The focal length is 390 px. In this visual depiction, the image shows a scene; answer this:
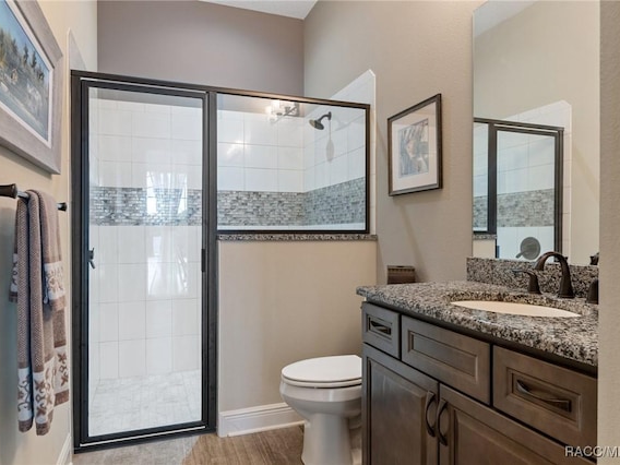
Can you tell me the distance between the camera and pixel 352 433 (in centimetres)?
201

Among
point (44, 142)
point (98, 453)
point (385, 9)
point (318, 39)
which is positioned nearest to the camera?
point (44, 142)

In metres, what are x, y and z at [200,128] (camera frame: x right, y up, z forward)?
(-0.65, 0.62, 2.32)

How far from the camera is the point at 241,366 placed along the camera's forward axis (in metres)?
2.27

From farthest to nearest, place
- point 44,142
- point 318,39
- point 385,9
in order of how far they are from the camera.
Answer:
point 318,39
point 385,9
point 44,142

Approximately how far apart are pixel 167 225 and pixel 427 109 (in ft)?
5.24

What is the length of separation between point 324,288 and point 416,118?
1117 mm

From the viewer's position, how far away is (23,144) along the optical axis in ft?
3.64

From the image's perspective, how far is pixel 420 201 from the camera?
2.11m

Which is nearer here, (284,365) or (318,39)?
(284,365)

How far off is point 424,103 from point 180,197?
4.80ft

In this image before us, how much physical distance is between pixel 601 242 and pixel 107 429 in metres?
2.41

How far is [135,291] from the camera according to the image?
239cm

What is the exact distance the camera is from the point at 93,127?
6.96ft

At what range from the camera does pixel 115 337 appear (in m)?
2.35

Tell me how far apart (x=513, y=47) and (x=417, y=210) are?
2.79 feet

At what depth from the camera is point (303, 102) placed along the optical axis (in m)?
2.57

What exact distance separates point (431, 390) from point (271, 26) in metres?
3.41

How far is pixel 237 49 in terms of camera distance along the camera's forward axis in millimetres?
3433

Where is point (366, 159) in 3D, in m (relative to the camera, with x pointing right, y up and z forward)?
(0.37, 0.48, 2.60)

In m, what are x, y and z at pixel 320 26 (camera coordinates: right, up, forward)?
(0.09, 1.74, 3.33)

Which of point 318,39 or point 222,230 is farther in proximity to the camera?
point 318,39

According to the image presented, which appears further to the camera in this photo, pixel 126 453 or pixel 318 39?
pixel 318 39
